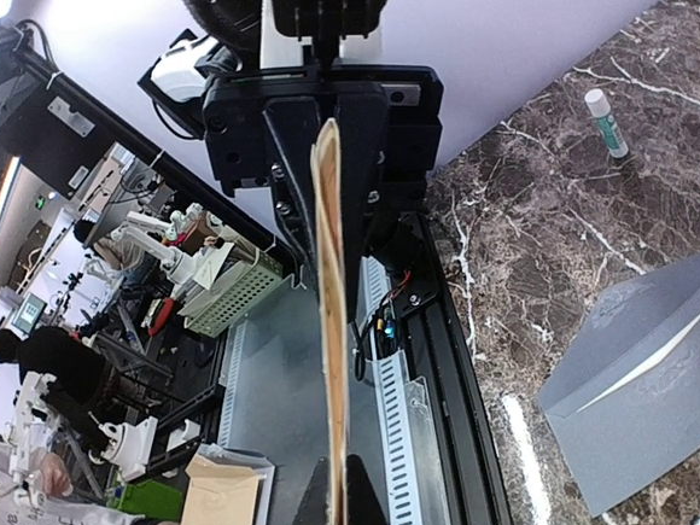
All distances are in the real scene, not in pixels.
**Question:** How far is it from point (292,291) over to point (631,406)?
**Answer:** 641 millimeters.

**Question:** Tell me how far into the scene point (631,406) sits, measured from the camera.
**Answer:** 269 millimeters.

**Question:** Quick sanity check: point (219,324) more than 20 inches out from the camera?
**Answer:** Yes.

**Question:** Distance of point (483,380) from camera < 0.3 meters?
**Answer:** No.

